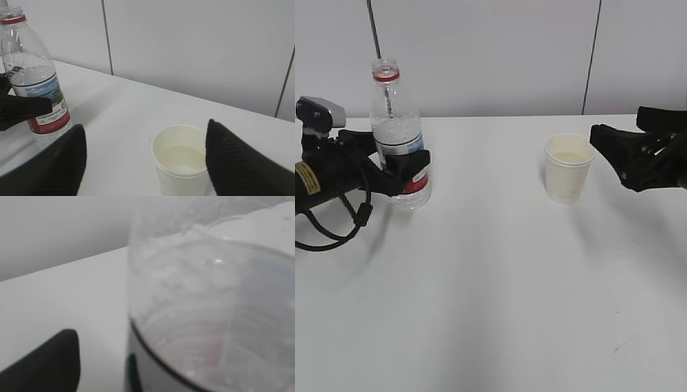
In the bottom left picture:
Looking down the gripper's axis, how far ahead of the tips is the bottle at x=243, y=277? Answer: 0.211 m
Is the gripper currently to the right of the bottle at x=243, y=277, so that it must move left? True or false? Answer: false
